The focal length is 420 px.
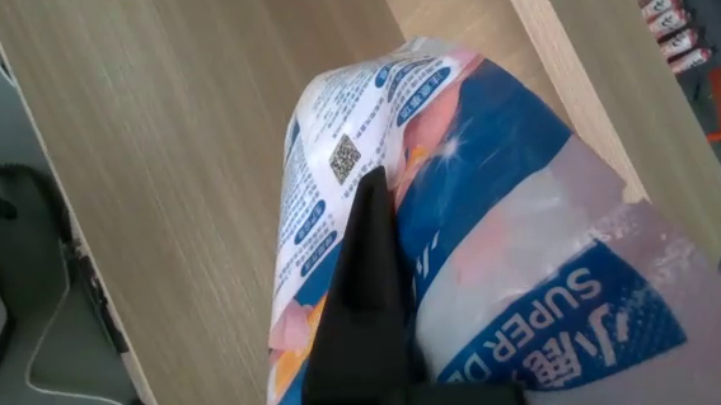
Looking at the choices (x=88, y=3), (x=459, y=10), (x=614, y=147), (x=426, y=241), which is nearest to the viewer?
(x=426, y=241)

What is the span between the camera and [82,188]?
328 millimetres

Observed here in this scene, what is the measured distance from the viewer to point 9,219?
83.2 cm

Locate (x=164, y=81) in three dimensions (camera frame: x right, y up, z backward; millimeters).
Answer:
(-187, 115, -395)

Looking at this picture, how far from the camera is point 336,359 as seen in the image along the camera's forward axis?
2.74 inches

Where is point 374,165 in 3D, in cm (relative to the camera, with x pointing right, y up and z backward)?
(0.4, 1.1, -12.2)

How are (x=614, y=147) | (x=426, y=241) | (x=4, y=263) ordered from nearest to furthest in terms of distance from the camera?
(x=426, y=241) < (x=614, y=147) < (x=4, y=263)

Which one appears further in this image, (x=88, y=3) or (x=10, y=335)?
(x=10, y=335)

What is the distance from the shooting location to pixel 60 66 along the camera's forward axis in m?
0.348

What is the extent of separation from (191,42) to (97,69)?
0.096 m

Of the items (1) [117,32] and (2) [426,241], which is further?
(1) [117,32]

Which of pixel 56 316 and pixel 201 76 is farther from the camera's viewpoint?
pixel 56 316

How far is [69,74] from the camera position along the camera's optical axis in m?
0.350

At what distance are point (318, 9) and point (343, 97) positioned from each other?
1.499 ft

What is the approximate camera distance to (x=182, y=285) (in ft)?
1.142

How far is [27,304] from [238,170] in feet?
2.328

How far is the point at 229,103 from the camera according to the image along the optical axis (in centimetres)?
42.7

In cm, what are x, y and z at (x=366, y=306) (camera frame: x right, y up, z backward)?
(0.1, -2.0, -8.1)

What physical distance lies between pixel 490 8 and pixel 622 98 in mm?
230

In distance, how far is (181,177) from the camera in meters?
0.375

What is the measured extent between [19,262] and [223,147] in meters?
0.708

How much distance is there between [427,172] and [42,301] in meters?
1.005

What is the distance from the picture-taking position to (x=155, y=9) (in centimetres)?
41.3
